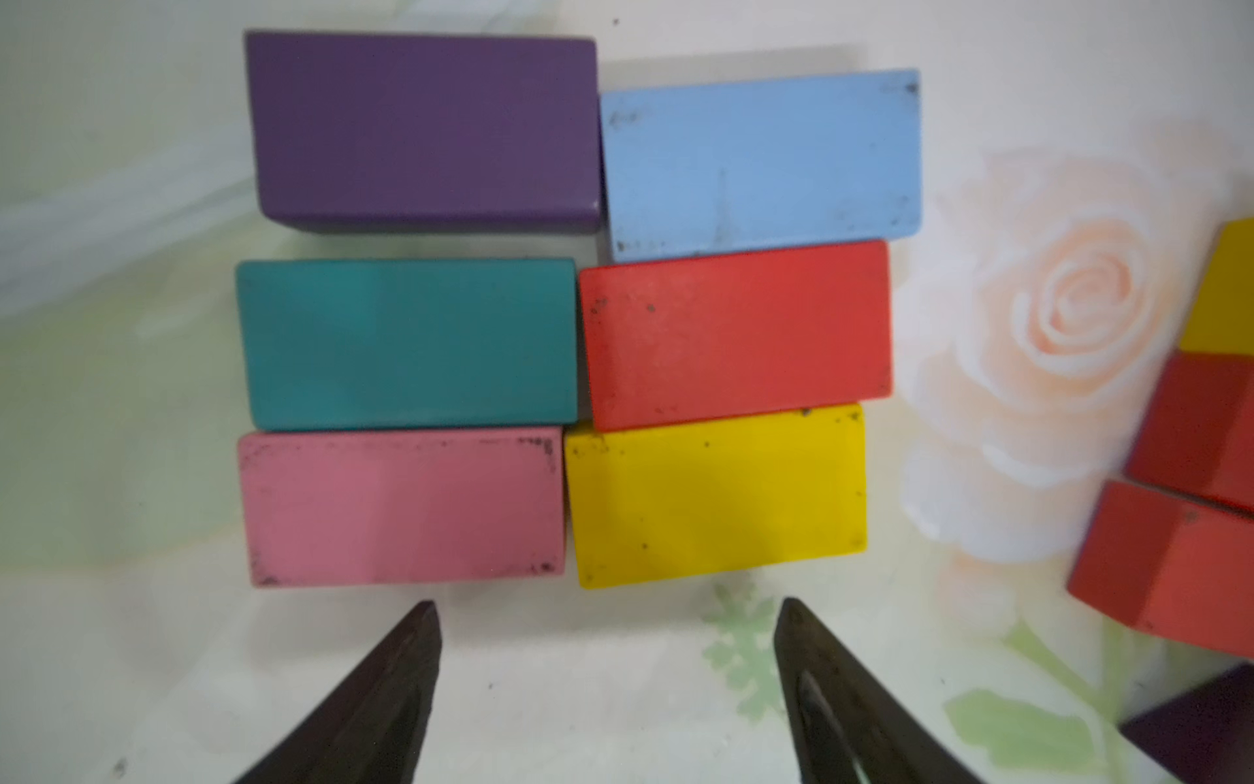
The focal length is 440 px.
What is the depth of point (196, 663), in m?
0.099
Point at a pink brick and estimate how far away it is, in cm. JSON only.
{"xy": [401, 506], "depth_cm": 8.3}
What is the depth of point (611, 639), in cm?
10.5
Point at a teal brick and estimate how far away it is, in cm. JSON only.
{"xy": [407, 343], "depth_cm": 8.0}
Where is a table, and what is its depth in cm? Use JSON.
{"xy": [134, 666], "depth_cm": 9.8}
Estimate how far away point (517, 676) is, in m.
0.104
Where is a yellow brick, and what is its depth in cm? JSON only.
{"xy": [716, 494], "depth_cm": 8.7}
